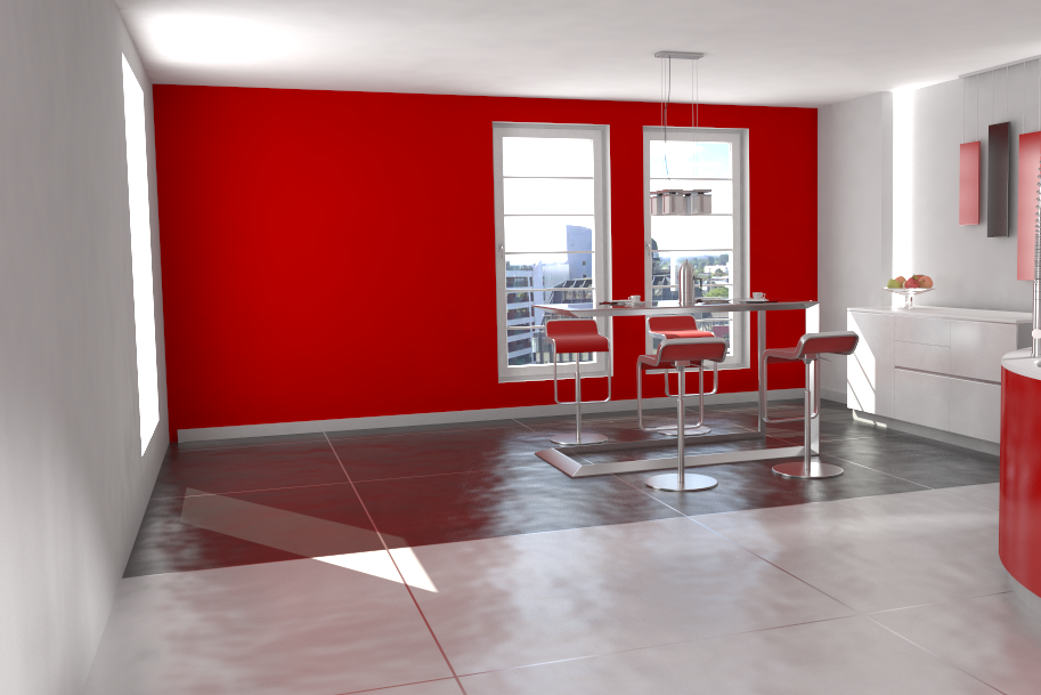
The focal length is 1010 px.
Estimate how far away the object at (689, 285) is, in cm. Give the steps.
Endpoints: (687, 259), (689, 306)
Physical size ≈ 30.4 cm
Apparent size = √((689 − 687)² + (306 − 259)²) = 47 px
Distance = focal length × physical size ÷ apparent size = 1010 × 30.4 ÷ 47 = 653.3 cm
